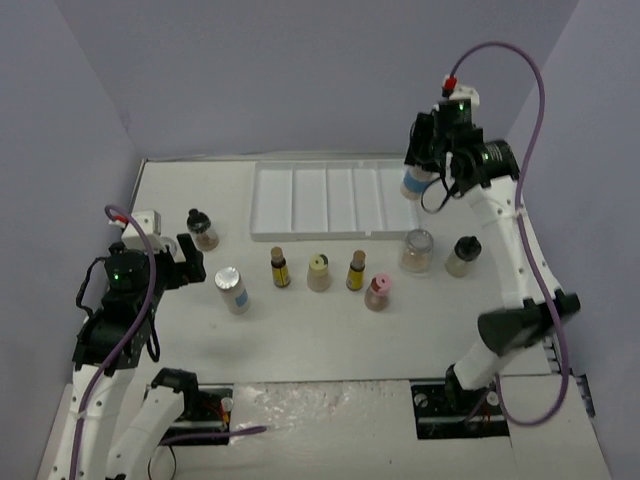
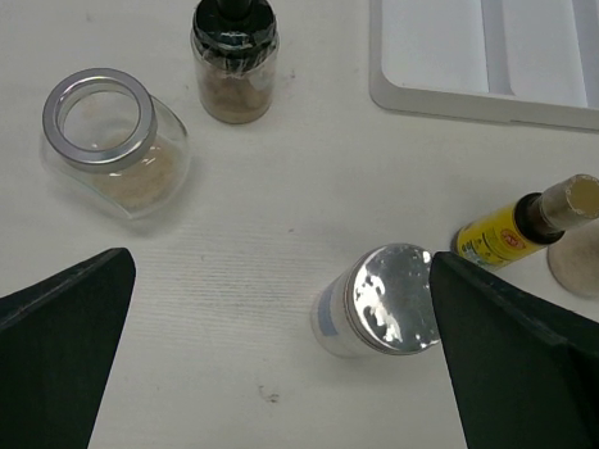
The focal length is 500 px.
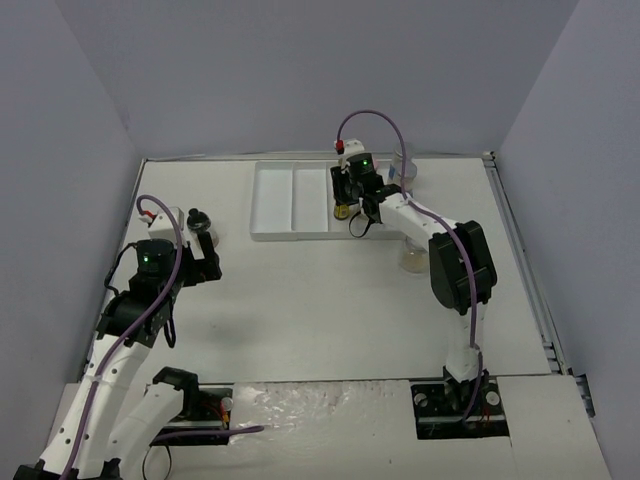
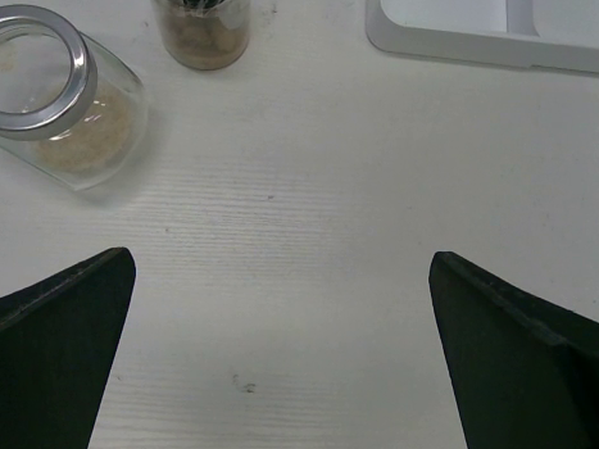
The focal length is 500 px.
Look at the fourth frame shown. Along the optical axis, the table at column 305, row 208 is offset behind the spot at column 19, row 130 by 0.12 metres.
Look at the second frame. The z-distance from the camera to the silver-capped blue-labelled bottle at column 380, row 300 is 0.26 metres.
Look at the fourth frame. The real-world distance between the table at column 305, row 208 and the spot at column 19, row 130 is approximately 0.19 metres.
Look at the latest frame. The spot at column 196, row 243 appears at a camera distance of 0.34 metres.
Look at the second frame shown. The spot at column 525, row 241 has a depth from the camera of 0.33 metres.
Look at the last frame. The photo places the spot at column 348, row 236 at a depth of 0.36 metres.
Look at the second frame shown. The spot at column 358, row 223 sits 0.42 metres from the camera.
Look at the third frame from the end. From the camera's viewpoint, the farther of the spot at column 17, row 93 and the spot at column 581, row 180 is the spot at column 17, row 93.
